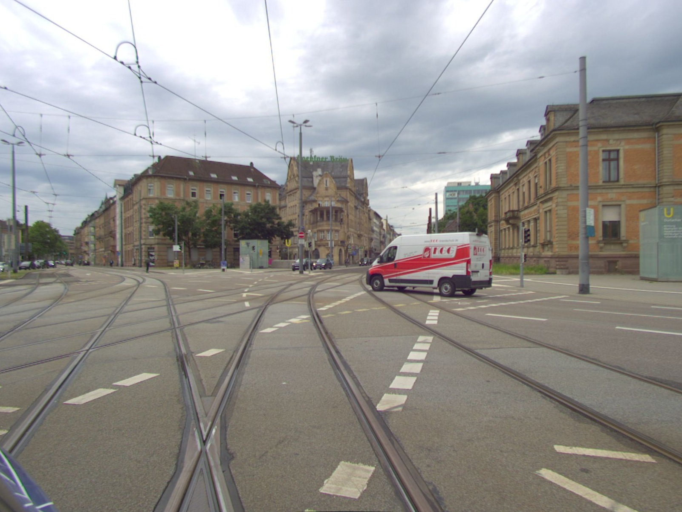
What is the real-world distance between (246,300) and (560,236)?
27062 millimetres

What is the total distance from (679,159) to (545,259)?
1142 centimetres

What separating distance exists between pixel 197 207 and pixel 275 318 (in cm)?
5773

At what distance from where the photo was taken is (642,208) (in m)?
31.3

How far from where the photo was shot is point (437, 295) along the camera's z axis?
15629 millimetres

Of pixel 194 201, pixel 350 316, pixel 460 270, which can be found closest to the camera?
pixel 350 316

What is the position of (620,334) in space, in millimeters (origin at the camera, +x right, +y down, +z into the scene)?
(5222, 1420, 7871)

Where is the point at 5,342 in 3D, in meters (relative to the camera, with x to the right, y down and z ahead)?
(-5.97, 1.49, 7.68)

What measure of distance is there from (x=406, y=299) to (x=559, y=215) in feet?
78.7

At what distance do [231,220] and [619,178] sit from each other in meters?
59.0

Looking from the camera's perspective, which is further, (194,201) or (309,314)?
(194,201)

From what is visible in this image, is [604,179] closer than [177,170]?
Yes

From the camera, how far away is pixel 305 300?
14.0 meters

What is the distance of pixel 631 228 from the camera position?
31.5 m

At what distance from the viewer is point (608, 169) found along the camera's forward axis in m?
32.2

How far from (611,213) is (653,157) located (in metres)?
4.87

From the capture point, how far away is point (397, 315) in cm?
1044

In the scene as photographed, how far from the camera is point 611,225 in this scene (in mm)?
31977

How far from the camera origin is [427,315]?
10316 millimetres

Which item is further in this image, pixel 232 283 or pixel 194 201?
pixel 194 201

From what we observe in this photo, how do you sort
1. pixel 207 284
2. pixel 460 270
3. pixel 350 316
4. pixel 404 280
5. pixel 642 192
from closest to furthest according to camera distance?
pixel 350 316, pixel 460 270, pixel 404 280, pixel 207 284, pixel 642 192

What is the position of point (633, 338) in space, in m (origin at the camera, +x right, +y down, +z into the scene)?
(5.21, 1.43, 7.50)

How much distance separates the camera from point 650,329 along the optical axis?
8.52 m
